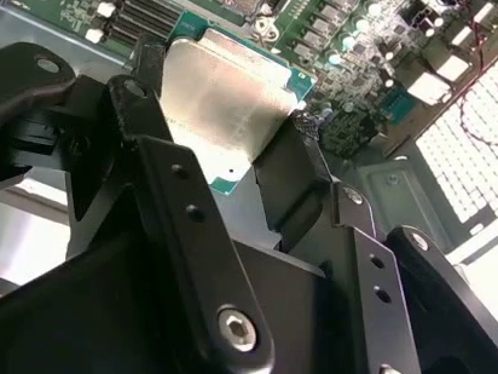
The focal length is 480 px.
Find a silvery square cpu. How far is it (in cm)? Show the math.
Pixel: (225, 108)
Edges: (168, 51), (270, 138)
Apparent span = √((270 − 168)² + (138 − 51)²) = 134 px
Real span ≈ 4.2 cm
Depth = focal length × real span / apparent span = 480 × 4.2 / 134 = 15.0 cm
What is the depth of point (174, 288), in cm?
6.7
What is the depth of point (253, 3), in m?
0.308
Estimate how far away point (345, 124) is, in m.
0.365
